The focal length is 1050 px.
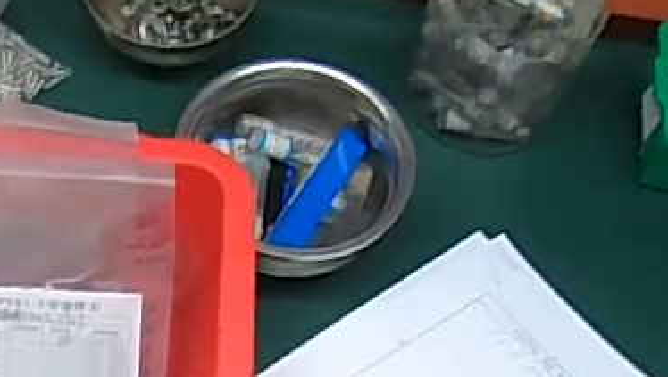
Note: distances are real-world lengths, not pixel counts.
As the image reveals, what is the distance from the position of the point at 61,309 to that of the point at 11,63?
0.202m

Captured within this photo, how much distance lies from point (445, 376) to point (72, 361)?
0.653 feet

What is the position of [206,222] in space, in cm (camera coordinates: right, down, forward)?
(-6.2, 1.6, 50.4)

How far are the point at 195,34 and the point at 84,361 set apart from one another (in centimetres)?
23.9

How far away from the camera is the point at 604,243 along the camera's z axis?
783 millimetres

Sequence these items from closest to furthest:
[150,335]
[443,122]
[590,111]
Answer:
[150,335], [443,122], [590,111]

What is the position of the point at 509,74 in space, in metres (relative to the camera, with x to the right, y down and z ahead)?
(0.099, -0.065, 0.611)

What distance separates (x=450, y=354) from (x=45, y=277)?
0.224 metres

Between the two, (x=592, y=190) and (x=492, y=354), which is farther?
(x=592, y=190)

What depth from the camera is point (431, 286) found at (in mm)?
600

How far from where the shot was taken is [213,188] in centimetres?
50.2

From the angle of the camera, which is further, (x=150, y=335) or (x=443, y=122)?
(x=443, y=122)

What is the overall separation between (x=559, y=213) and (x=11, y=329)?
1.469 ft

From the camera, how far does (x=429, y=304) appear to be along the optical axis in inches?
23.26

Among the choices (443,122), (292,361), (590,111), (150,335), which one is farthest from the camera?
(590,111)

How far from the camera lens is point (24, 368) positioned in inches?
19.07

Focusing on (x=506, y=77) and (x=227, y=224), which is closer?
(x=227, y=224)

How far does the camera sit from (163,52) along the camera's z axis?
0.628 metres

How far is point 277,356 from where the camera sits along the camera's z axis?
566 millimetres

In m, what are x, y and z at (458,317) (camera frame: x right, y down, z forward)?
(0.068, 0.071, 0.589)

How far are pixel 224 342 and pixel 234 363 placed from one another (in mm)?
12

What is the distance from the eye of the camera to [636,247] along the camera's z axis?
2.539 feet

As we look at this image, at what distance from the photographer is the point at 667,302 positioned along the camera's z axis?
780mm
